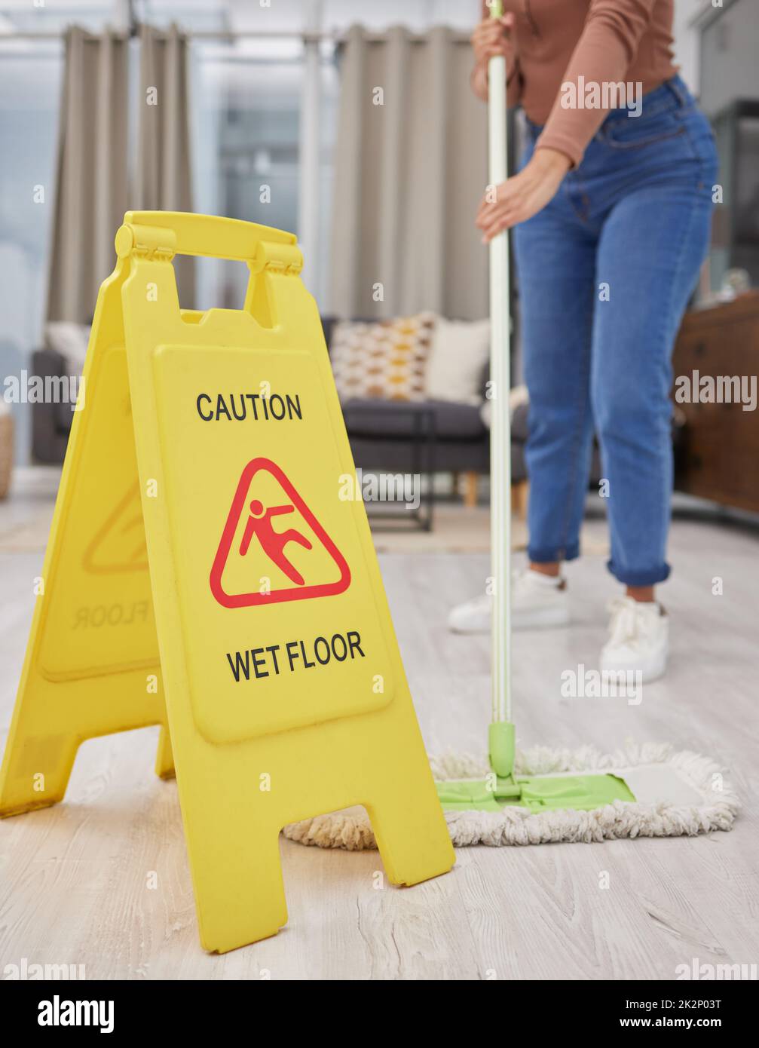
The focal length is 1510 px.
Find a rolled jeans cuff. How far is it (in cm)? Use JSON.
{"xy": [640, 575], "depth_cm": 278.5}
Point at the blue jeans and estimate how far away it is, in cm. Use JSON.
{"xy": [614, 325], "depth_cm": 272.0}
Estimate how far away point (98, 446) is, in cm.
210.2
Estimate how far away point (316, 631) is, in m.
2.013
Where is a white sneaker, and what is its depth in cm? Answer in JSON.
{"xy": [525, 606], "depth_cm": 311.1}
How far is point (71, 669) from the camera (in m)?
2.165
